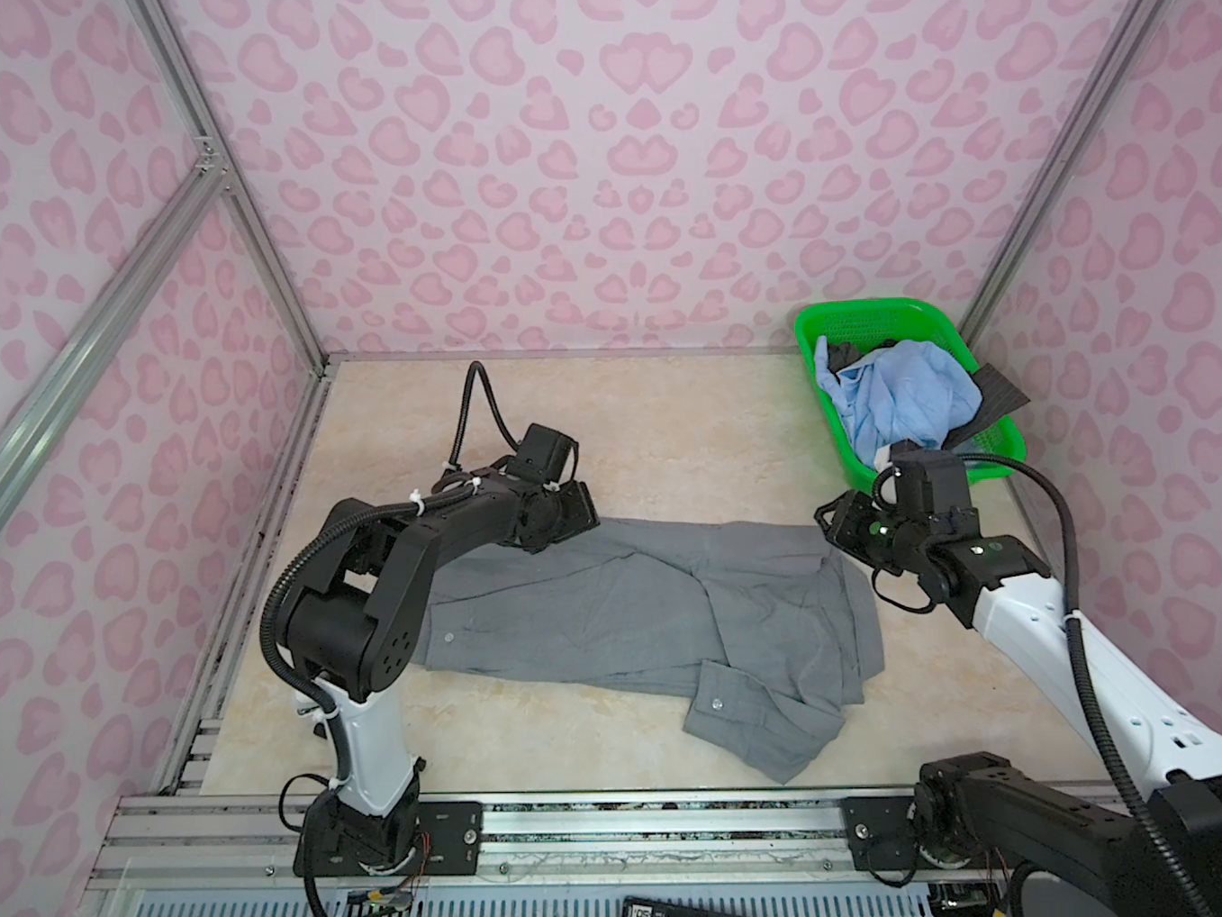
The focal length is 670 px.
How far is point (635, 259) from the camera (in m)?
1.117
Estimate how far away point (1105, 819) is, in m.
0.507
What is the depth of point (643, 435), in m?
1.119
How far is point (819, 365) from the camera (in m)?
1.068
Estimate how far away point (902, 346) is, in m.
1.058
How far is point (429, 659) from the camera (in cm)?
85.1
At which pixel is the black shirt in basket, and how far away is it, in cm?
(999, 398), 100.9 cm
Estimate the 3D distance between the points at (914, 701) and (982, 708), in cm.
8.7
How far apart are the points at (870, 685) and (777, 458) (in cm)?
36.2
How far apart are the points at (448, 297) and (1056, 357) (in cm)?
97.6
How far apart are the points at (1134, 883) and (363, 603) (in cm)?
55.2
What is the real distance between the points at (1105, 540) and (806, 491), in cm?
39.7
